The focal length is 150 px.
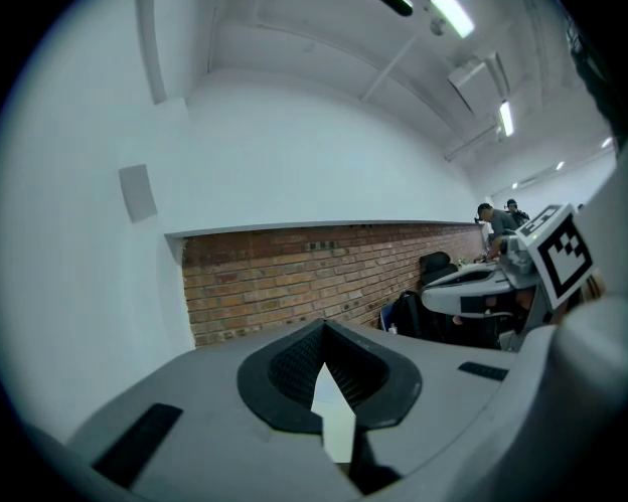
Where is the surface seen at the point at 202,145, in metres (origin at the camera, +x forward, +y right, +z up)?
(0.640, -0.630, 0.589)

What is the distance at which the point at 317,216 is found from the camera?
807 millimetres

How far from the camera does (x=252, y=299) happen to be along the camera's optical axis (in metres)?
0.75

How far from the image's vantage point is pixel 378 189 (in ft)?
3.40

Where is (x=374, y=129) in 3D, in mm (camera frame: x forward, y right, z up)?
(1243, 620, 1259)

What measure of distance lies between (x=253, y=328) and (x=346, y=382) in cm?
79.1

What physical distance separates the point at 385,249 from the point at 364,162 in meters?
0.71

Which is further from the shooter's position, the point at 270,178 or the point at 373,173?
the point at 373,173

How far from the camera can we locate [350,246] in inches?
40.44

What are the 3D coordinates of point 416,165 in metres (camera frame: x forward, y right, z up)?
(1.401, 1.171, 0.986)

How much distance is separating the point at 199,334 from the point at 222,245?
47.8 cm

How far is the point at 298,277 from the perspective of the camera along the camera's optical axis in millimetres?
860

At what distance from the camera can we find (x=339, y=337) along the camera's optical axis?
0.09m

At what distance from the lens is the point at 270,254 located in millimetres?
833

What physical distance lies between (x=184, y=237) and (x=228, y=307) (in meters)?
0.44

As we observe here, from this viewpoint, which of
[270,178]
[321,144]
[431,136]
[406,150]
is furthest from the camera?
[431,136]

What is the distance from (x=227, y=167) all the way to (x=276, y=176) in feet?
0.86

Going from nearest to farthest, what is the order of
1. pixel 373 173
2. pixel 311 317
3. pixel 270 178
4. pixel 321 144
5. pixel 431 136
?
pixel 270 178 < pixel 311 317 < pixel 321 144 < pixel 373 173 < pixel 431 136

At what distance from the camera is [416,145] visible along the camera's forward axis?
5.200 feet

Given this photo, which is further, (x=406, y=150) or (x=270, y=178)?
(x=406, y=150)

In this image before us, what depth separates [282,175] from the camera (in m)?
0.78

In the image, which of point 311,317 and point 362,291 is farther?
point 362,291

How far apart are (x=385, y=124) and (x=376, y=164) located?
2.977 ft
